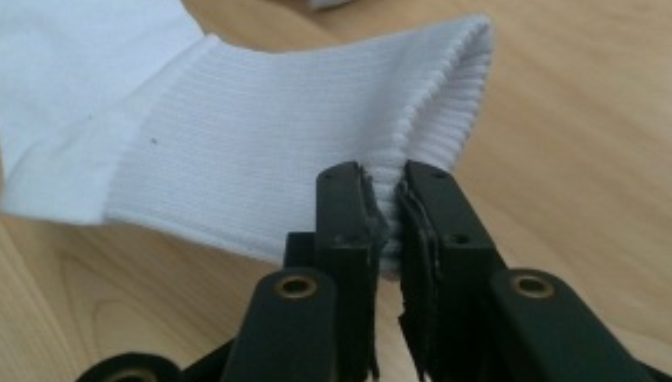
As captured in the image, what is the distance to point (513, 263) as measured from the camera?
0.647 feet

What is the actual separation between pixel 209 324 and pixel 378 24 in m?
0.17

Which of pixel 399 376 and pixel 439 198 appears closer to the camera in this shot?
pixel 439 198

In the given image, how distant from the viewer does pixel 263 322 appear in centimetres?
6.4

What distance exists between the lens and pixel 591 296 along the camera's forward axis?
0.19 metres

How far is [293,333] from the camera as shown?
6.2 cm

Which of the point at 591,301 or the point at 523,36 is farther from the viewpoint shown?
the point at 523,36

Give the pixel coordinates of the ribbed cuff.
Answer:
(333, 130)

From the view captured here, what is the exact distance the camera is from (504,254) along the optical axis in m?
0.20

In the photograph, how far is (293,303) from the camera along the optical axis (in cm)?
6.7

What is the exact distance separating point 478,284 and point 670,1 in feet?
0.89

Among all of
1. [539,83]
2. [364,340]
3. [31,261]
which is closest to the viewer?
[364,340]

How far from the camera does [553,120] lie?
0.23 meters

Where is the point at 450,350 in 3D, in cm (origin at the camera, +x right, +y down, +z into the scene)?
(1.7, 2.4, 7.7)

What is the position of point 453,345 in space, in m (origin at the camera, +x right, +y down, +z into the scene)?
(0.017, 0.023, 0.076)

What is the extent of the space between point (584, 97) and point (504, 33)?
5.3 cm

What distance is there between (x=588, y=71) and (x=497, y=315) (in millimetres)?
215

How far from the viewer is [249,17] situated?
0.908 ft
